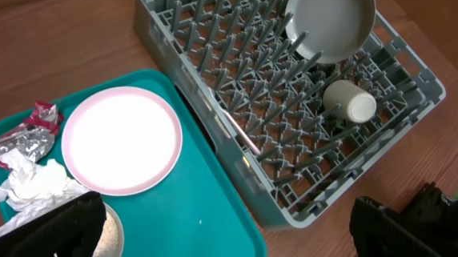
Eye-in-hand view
Distance from the jaw tips to the teal tray at [185, 219] along the approach axis, in cm? Round it. Answer in a sentence.
Answer: Measured along the approach axis, the fingertips are short of the teal tray at [185, 219] by 23 centimeters.
Work out whether, in its camera frame, the gripper shifts up or down to point straight at the teal tray at [185, 219]. Answer in a sentence.
Answer: For the jaws to point directly at the teal tray at [185, 219], the camera frame direction is down.
whats the distance gripper tips -> the white napkin at [38, 187]
Measure in cm. Round it. Answer in a sentence.
Answer: The separation between the fingertips and the white napkin at [38, 187] measures 38 centimeters.
How far do I shift left or right to line up with the teal tray at [185, 219], in cm? Round it. Answer in a sentence.
Answer: The lateral offset of the teal tray at [185, 219] from the gripper fingertips is 7 centimeters left.
